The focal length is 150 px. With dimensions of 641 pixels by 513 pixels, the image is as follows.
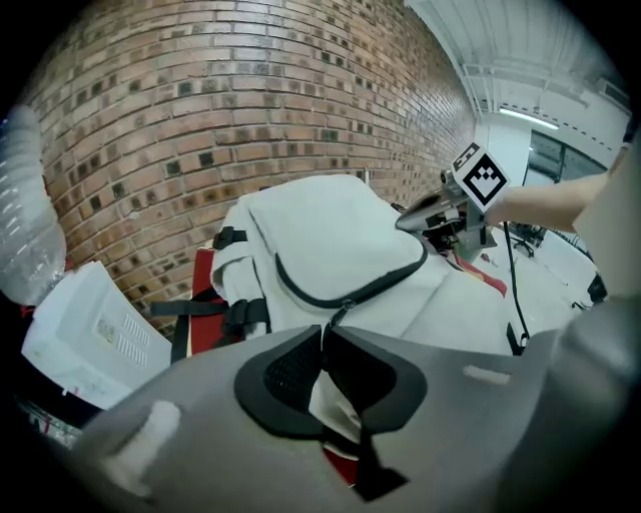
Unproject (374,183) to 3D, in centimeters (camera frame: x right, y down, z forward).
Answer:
(31.2, -42.4, 85.1)

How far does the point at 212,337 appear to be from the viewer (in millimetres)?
176

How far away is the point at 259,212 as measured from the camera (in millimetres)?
236

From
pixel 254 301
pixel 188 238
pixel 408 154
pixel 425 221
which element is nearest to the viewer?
pixel 254 301

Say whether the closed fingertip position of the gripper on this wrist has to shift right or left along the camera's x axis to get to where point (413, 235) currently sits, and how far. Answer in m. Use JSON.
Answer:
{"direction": "right", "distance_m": 0.149}

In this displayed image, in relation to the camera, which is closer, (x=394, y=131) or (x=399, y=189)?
(x=394, y=131)

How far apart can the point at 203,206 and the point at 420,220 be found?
1.976 ft

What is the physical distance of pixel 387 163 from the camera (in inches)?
32.79

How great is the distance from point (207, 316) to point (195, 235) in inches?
15.44

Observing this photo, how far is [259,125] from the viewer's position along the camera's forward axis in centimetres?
39.6

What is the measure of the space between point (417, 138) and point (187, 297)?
173.5 cm

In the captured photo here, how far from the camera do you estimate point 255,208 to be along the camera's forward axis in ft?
0.80

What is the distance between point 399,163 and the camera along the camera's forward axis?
2.955ft

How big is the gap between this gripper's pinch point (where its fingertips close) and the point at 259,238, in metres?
0.16

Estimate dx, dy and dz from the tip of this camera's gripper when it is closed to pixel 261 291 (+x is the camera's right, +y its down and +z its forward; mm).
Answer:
(-76, -11, 50)

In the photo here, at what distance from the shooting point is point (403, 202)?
1.16m

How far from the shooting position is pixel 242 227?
22.0 centimetres

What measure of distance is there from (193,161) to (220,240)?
0.39m

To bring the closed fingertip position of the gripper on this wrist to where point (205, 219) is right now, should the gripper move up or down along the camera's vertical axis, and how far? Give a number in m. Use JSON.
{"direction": "up", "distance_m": 0.169}

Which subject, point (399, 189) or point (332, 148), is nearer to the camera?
point (332, 148)

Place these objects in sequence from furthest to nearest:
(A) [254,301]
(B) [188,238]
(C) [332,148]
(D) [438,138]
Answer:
(D) [438,138] → (C) [332,148] → (B) [188,238] → (A) [254,301]

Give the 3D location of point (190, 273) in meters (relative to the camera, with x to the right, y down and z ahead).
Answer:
(-0.516, 0.078, 0.479)

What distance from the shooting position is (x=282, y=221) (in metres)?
0.22

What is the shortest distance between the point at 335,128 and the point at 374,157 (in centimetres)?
31.2

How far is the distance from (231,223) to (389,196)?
1.05m

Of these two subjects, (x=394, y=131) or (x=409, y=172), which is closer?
(x=394, y=131)

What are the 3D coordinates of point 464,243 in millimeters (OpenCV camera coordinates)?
(243, -16, 204)
